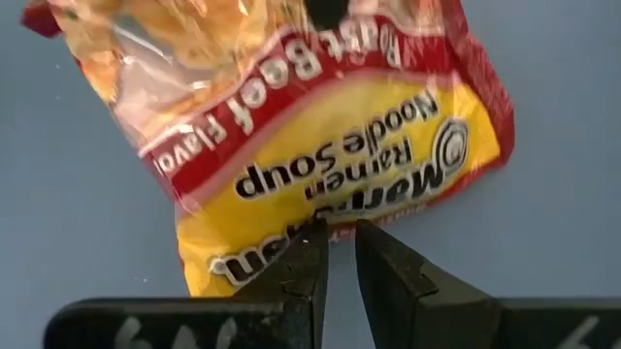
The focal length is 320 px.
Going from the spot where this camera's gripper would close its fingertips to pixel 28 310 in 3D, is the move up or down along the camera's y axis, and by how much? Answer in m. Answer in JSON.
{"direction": "down", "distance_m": 0.030}

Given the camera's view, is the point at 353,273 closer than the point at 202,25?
No

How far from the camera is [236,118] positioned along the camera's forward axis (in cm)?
8.1

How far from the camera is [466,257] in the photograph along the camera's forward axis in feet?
0.42

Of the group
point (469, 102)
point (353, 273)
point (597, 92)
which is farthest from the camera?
point (597, 92)

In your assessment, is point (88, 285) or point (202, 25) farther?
point (88, 285)

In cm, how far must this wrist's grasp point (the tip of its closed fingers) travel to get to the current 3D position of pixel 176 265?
6.6

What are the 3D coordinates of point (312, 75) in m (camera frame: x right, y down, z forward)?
(0.000, -0.027, 0.083)

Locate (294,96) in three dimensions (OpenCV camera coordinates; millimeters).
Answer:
(-5, -21, 82)

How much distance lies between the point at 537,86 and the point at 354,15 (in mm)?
108

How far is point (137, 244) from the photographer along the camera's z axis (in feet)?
0.40

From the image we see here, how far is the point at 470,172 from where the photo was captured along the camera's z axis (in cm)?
11.2

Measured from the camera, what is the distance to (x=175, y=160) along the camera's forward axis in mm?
81

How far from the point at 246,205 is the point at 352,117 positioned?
0.124 feet

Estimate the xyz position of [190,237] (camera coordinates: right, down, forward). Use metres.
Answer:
(-0.034, 0.016, 0.087)

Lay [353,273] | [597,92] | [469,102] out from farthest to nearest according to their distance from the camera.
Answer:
1. [597,92]
2. [353,273]
3. [469,102]

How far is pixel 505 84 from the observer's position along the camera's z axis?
14.2cm

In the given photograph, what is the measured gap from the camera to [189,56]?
3.24 inches

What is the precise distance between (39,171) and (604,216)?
235 mm

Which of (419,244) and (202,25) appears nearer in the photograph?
(202,25)

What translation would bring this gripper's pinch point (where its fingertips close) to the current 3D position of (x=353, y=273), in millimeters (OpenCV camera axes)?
(6, 19, 14)

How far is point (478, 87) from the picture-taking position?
0.357ft

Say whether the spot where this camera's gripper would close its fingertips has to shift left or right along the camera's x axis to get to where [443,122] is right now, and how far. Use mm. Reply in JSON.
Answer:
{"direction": "right", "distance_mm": 31}

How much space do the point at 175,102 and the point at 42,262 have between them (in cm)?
9.2

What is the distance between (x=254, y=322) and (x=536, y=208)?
0.14m

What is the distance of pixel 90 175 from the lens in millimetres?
125

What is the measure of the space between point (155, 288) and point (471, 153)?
12.5 cm
